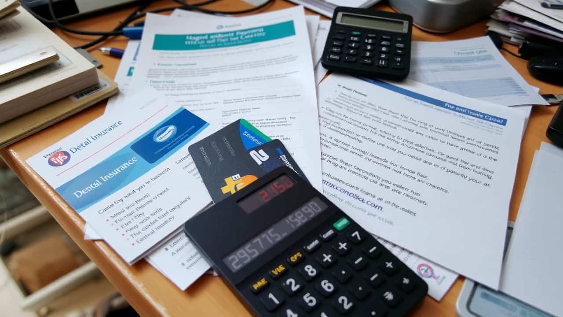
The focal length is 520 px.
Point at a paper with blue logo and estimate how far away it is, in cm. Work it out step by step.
Pixel: (422, 168)
Edges: (319, 87), (504, 234)
Apparent span = √((504 − 319)² + (234 − 87)²) = 236 px
True span ≈ 18.1 cm
Distance from the camera = focal length × true span / apparent span = 520 × 18.1 / 236 = 39.9 cm
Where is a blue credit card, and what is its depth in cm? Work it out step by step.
Pixel: (237, 158)
Edges: (196, 165), (286, 149)
Apparent span = √((286 − 196)² + (165 − 149)²) = 91 px
True span ≈ 6.9 cm
Distance from the camera = focal length × true span / apparent span = 520 × 6.9 / 91 = 39.4 cm
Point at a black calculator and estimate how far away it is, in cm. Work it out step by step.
Pixel: (301, 254)
Edges: (196, 215), (420, 300)
Apparent span = √((420 − 196)² + (300 − 215)²) = 240 px
True span ≈ 15.3 cm
Distance from the camera = focal length × true span / apparent span = 520 × 15.3 / 240 = 33.1 cm
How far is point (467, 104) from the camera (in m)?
0.450
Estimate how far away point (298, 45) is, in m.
0.504
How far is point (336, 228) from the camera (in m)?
0.346
